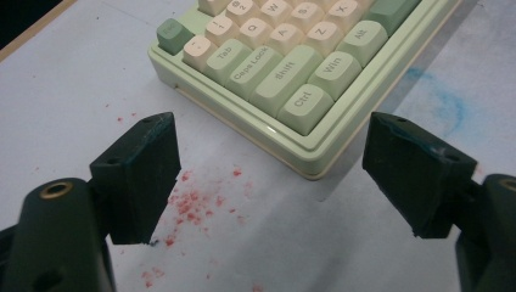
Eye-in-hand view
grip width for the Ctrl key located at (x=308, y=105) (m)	0.023
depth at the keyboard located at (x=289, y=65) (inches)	5.2
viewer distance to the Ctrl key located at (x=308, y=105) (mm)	120
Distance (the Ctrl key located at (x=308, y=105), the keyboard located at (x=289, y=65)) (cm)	2.7
